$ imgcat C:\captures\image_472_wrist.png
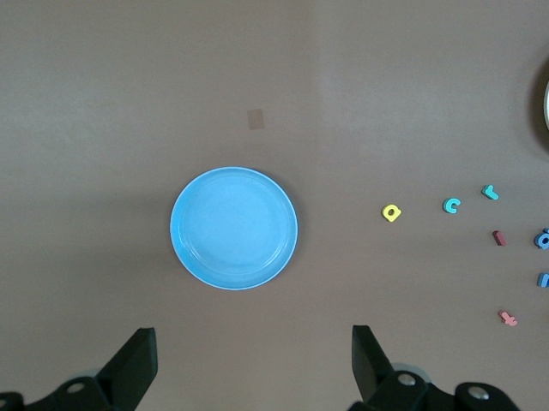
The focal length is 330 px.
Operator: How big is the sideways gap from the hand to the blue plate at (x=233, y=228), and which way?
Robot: Left by 6.0 cm.
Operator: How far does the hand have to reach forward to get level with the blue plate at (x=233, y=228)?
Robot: Approximately 37.2 cm.
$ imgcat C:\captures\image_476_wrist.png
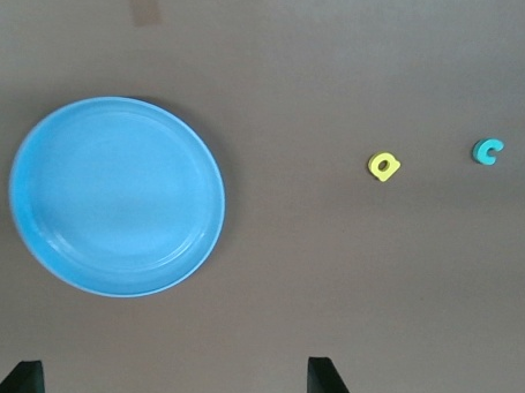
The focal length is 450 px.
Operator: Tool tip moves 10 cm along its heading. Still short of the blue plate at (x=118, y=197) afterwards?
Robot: Yes.
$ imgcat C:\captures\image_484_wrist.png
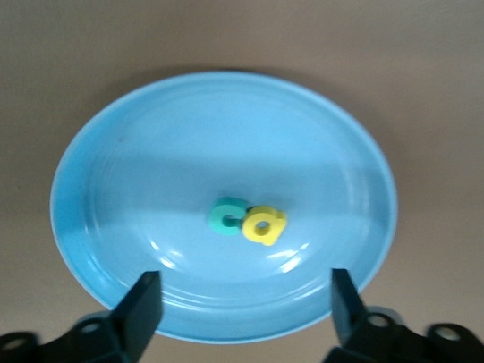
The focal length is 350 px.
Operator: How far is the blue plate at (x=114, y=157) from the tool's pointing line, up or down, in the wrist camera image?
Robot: Up by 5.6 cm.
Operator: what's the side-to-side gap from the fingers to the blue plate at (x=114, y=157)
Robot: Left by 7.6 cm.
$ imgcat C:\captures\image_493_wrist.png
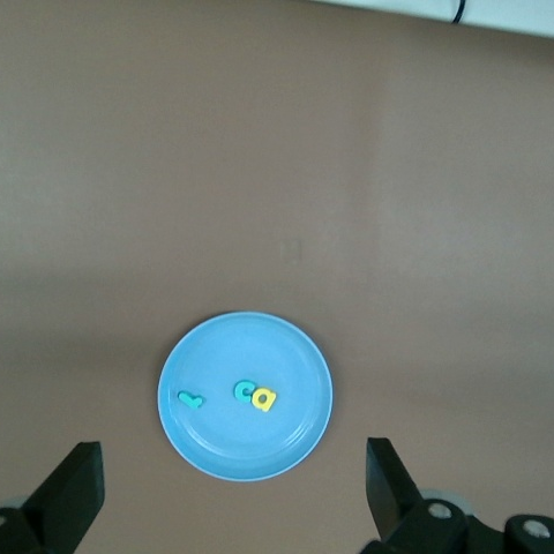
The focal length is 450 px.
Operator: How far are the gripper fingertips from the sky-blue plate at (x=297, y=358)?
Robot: Approximately 36.3 cm.
